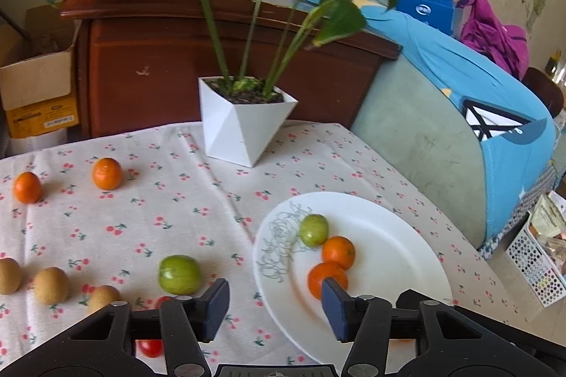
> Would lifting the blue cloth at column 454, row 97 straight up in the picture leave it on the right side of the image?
yes
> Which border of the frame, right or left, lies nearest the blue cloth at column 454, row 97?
right
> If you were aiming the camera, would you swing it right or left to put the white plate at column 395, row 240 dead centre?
right
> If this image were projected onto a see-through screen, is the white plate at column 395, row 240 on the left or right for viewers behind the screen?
left
